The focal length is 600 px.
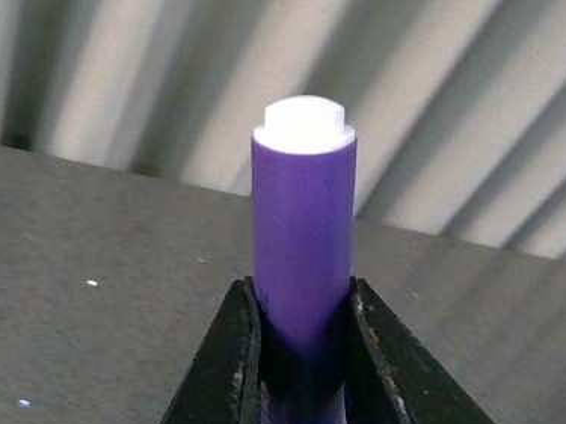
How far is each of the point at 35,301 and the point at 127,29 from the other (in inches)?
8.14

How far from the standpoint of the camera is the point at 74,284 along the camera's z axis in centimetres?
40.0

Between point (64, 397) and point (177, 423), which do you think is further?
point (64, 397)

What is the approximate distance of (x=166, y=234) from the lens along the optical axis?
0.488 m

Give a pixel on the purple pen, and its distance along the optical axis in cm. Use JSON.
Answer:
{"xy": [304, 205], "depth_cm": 8.3}

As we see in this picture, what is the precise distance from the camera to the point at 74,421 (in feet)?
1.067

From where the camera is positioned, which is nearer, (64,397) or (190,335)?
(64,397)

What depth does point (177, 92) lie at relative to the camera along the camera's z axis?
1.754 feet

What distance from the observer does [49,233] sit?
1.401 ft

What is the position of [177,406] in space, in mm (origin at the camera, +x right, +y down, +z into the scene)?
(-12, 23, 71)

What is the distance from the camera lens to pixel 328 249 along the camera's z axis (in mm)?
87

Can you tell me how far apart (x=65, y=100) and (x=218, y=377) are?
1.480 ft

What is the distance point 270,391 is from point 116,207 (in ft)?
1.359

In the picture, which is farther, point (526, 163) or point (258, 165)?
point (526, 163)

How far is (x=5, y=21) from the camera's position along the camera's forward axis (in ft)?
1.329

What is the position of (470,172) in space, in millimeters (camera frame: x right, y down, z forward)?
(196, -42, 649)

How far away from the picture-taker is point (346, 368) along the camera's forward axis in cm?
9.0

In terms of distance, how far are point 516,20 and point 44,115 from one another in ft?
1.406
